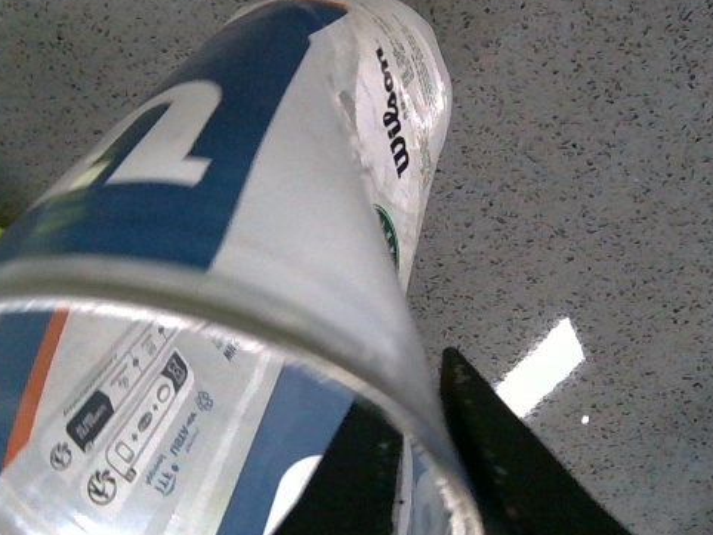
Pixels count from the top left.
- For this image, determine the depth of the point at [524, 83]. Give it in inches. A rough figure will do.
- Roughly 9 inches
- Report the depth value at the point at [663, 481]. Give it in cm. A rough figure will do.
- Roughly 31 centimeters
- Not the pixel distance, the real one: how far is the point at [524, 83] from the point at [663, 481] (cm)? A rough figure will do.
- Roughly 22 centimeters
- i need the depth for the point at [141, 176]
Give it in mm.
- Roughly 79 millimeters
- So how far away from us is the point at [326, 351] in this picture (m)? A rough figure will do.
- Roughly 0.07 meters
